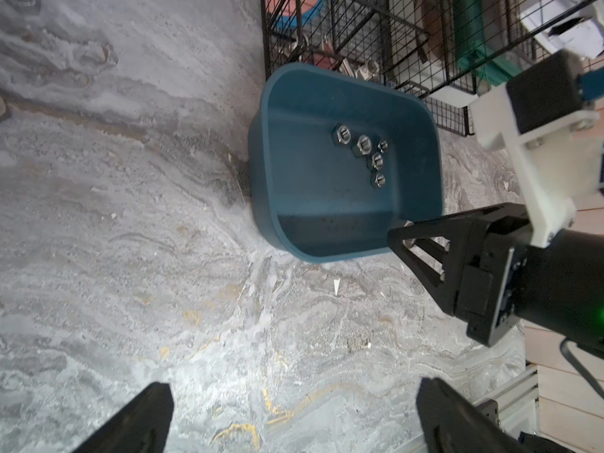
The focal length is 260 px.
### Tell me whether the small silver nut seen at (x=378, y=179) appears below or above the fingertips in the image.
above

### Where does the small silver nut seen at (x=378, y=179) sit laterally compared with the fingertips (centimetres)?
right: 11.0 cm

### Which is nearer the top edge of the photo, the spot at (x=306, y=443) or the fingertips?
the fingertips

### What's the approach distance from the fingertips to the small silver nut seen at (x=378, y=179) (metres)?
0.280 m

